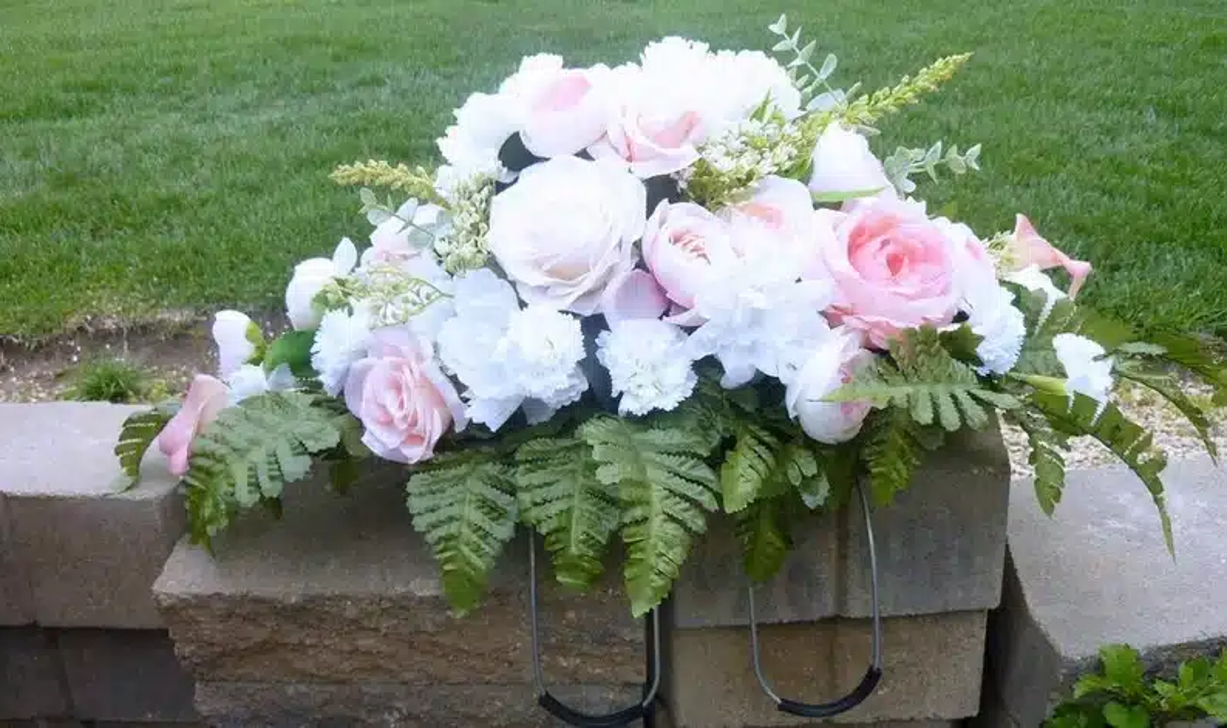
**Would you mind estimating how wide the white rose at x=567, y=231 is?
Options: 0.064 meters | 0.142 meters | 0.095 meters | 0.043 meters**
0.095 meters

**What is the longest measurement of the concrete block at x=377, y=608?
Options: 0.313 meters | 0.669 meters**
0.313 meters

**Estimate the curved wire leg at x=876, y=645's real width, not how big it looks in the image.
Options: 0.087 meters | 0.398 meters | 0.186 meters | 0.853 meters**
0.087 meters

